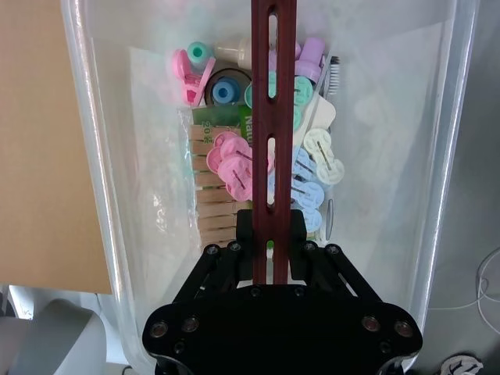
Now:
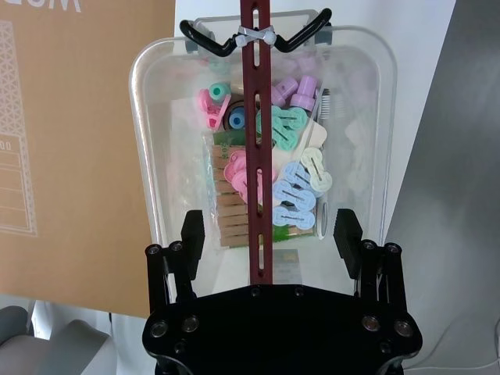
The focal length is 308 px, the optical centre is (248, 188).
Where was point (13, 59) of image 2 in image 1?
out of view
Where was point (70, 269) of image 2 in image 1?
[38, 251]
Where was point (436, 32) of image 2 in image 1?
out of view
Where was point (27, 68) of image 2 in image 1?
out of view
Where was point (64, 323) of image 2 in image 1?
[46, 300]
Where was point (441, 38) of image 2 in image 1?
out of view
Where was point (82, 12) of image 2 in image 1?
out of view
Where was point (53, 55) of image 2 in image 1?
out of view
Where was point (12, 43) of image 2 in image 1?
out of view
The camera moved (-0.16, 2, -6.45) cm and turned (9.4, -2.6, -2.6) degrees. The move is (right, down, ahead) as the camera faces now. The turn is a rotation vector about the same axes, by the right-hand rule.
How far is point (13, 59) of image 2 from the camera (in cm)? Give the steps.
In image 1: out of view, so can't triangulate
Depth ≈ 42.0 cm
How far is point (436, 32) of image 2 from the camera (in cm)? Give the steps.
In image 1: out of view, so can't triangulate
Depth ≈ 32.7 cm
